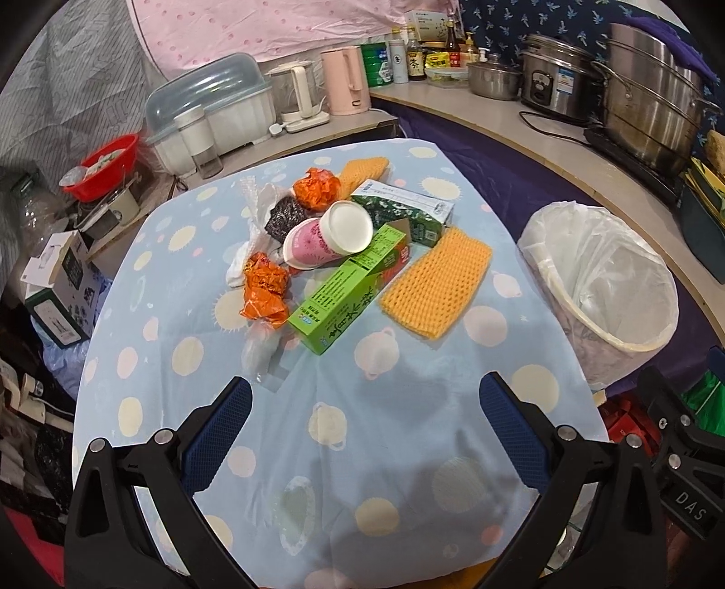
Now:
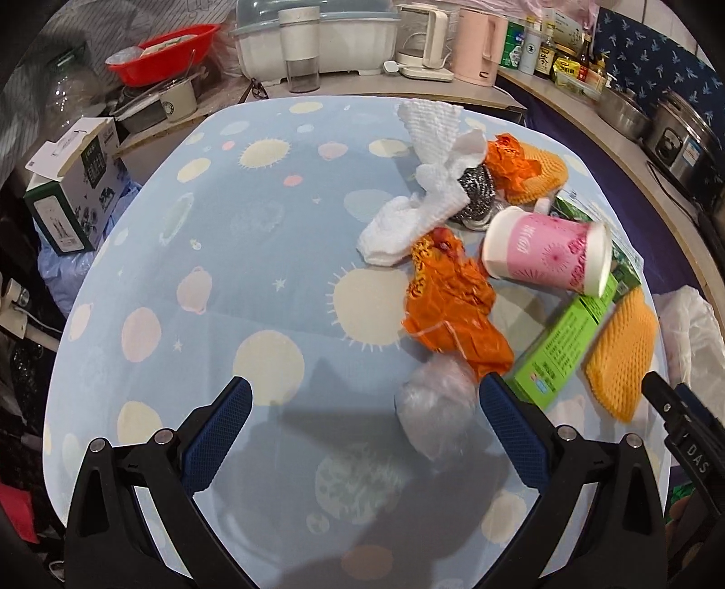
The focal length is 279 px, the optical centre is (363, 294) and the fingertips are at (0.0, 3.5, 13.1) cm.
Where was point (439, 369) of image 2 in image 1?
[255, 329]
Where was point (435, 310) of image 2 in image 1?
[247, 298]
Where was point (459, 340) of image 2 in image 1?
[256, 309]
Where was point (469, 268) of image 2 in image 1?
[259, 269]
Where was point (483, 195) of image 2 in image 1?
[290, 220]
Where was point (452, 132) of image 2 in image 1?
[255, 193]
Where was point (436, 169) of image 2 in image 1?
[252, 219]
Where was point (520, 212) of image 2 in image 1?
[305, 222]
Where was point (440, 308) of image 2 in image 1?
[248, 295]
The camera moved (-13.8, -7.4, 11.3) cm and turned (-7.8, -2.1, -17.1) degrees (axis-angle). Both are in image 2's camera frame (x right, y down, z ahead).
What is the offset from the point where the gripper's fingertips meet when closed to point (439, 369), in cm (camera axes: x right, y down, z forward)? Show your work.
Same point in image 1: (255, 329)
Lens distortion: too large to triangulate
Estimated depth ≈ 14.4 cm
Right of the camera ≈ 4.1 cm
Down from the camera ≈ 4.1 cm
From the fingertips = (right, down, depth) - fingertips = (4.1, 4.1, 14.4) - (0.0, 3.5, 13.1) = (4.1, 0.6, 1.3) cm
Between the fingers? maybe
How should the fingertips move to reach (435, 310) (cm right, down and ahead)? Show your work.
Same point in image 1: (247, 298)
Lens distortion: too large to triangulate
Estimated depth ≈ 15.1 cm
Right of the camera = (x - centre x) * depth / focal length = (435 - 363) * 15.1 / 279 = 3.9 cm
Down from the camera = (y - centre y) * depth / focal length = (310 - 294) * 15.1 / 279 = 0.9 cm
From the fingertips = (right, down, depth) - fingertips = (3.9, 0.9, 15.1) - (0.0, 3.5, 13.1) = (3.9, -2.6, 2.0) cm
Between the fingers? no
